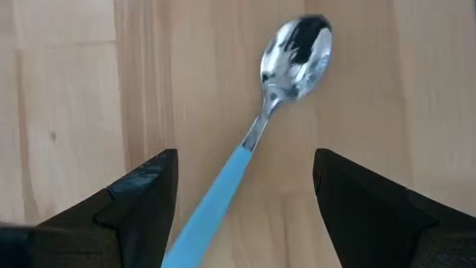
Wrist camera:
> State the distance between the gripper fingertips and the silver-bowled spoon seen at 298,50. Reply in plain English.
I estimate 0.064 m.
> how much do we shift the wrist sideways to center the fingers on the light-blue handle seen at 186,254
Reply in plain English.
Just about 0.023 m to the left.
> Forward gap along the approach axis between gripper tips and the light-blue handle seen at 186,254? Reply in plain English.
Looks like 0.014 m.
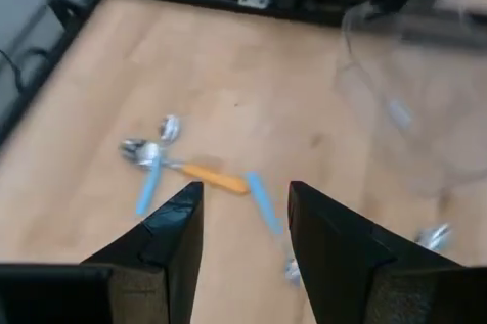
> State the distance between the gripper fingertips and the orange handle seen at 231,182. Reply in plain English.
I estimate 0.349 m.
> how much do we shift the wrist sideways to center the fingers on the light-blue handle seen at 149,187
Reply in plain English.
Just about 0.099 m to the left.
> Forward gap along the approach axis between gripper tips and the light-blue handle seen at 149,187? Reply in plain English.
Looks like 0.319 m.
